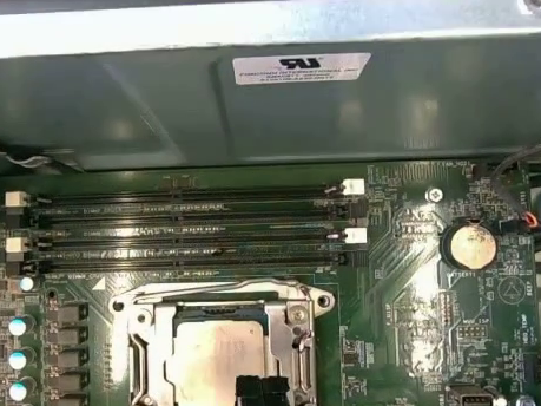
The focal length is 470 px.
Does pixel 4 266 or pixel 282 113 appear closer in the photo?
pixel 282 113

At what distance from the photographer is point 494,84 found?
0.421 ft

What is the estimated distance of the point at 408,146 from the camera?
19.5 centimetres

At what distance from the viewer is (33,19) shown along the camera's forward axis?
0.07 metres

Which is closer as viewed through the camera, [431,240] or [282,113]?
[282,113]

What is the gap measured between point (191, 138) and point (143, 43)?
0.323 ft

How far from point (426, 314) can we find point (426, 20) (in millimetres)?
170

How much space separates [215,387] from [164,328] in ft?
0.11

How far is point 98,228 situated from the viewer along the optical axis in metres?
0.21

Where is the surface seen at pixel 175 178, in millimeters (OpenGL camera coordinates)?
(-44, 11, -215)

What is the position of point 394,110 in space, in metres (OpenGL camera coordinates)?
(0.037, 0.028, -0.147)

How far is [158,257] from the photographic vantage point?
21.1cm

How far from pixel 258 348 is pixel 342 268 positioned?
5.2 centimetres

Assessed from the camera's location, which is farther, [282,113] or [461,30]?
[282,113]

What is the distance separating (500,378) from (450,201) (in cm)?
8.2

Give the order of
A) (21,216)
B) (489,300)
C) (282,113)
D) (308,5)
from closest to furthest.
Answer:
(308,5)
(282,113)
(21,216)
(489,300)

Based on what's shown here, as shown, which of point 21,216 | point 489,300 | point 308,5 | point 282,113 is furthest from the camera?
point 489,300

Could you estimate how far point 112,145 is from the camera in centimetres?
17.4

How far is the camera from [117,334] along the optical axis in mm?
208

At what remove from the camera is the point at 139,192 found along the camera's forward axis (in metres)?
0.21

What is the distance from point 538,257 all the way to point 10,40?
0.24 metres

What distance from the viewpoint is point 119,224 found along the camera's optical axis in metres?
0.21

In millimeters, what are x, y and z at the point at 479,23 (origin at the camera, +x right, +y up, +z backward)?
(31, 26, -72)
